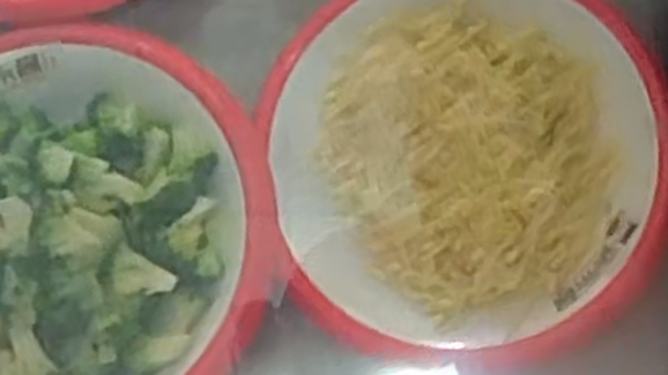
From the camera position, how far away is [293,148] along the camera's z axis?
75.0 centimetres

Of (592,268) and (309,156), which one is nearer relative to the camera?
(592,268)

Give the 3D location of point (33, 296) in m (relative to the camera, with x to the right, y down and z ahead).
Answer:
(-0.192, 0.070, 0.692)

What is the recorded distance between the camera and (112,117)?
72.4 centimetres

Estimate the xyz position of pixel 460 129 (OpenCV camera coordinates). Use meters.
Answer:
(0.086, -0.040, 0.688)

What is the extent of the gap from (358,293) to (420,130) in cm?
12.2

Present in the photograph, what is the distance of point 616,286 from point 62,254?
36.0 centimetres

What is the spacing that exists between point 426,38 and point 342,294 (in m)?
0.192

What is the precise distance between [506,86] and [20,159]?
1.087ft

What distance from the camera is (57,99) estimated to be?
0.750 m

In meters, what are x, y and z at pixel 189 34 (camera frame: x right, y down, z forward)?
(-0.113, -0.122, 0.829)

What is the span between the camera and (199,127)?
0.725 metres

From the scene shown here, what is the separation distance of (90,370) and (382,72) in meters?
0.281

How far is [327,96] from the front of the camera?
73.8cm

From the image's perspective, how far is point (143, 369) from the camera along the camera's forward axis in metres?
0.706

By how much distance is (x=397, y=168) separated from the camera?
71.7 cm

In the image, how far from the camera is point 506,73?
0.720 metres

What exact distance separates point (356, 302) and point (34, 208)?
220 mm

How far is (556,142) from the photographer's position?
71.8cm
